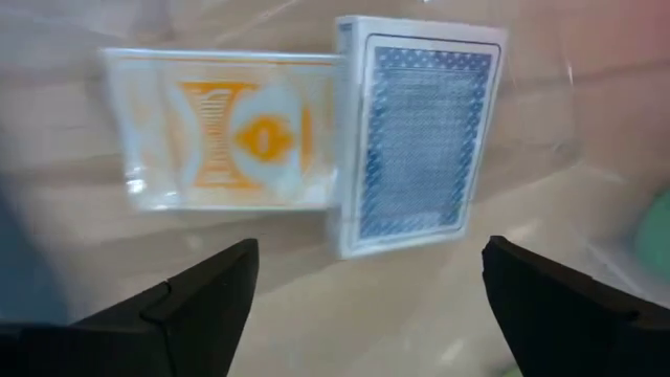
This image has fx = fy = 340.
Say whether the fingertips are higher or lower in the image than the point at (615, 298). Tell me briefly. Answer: In the image, the fingertips appear higher than the point at (615, 298).
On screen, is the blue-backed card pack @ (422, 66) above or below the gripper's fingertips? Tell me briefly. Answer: The blue-backed card pack @ (422, 66) appears above the gripper's fingertips in the picture.
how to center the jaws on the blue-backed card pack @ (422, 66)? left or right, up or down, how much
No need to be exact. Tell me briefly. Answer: The move is 0.02 m right and 0.06 m up.
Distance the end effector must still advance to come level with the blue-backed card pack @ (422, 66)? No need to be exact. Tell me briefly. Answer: Estimated 0.04 m.
